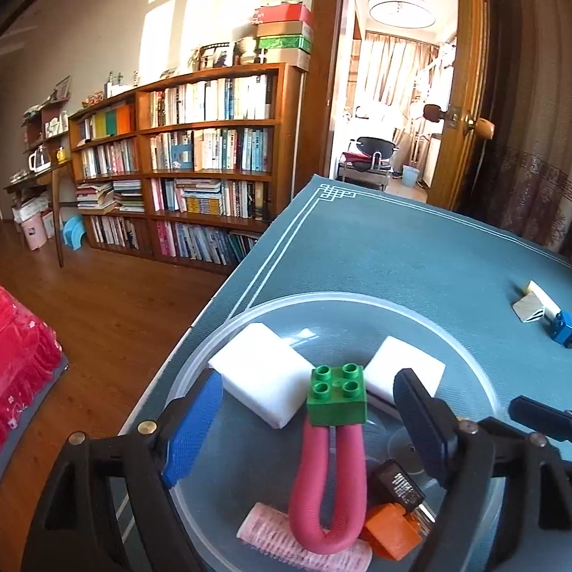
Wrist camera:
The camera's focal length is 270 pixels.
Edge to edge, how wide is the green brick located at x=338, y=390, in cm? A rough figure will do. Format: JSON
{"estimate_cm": 3}
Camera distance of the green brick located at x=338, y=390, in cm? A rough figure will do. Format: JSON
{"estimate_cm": 14}
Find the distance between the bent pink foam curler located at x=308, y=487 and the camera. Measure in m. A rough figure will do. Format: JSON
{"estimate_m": 0.11}
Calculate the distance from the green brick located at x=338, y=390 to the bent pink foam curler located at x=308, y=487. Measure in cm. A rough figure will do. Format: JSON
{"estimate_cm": 5}
